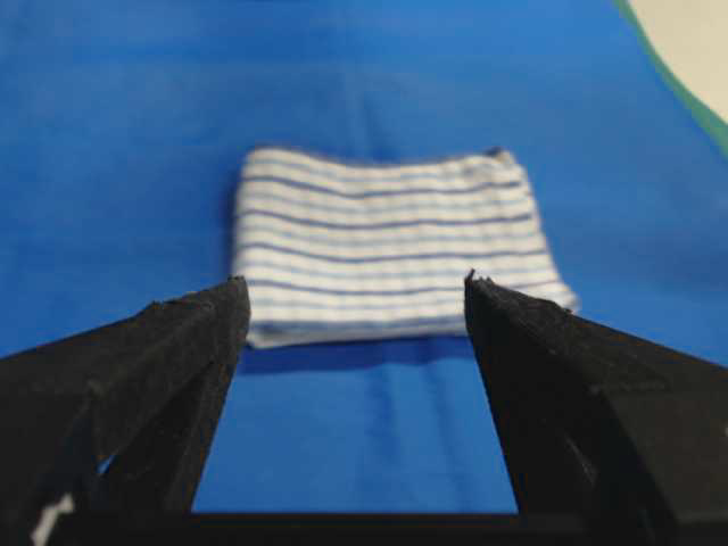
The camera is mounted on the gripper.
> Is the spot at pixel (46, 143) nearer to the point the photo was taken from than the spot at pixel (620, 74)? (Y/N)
Y.
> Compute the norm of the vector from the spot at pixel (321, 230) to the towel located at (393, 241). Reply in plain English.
The distance is about 43 mm.
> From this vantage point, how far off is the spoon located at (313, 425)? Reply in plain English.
I'd need a view that shows the spoon, and this one doesn't.
